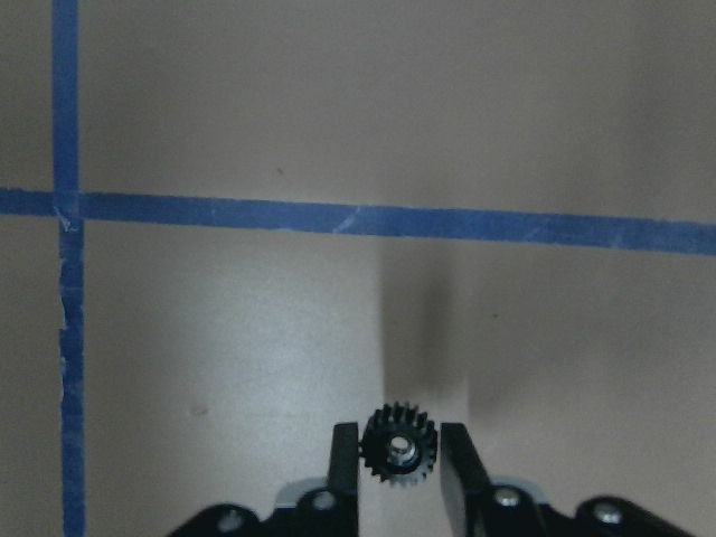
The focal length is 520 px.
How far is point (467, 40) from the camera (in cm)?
16.6
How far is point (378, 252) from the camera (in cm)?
17.7
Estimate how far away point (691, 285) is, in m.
0.164
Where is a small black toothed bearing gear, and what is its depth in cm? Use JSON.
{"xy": [398, 442], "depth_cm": 16.2}
